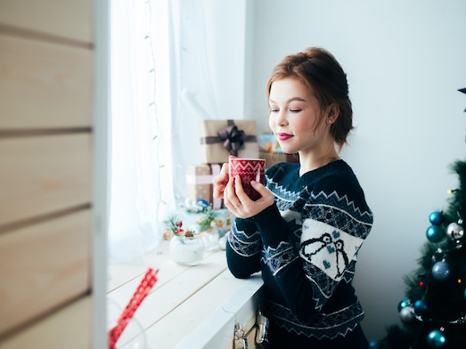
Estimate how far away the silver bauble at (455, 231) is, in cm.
152.5
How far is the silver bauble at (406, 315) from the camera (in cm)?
164.5
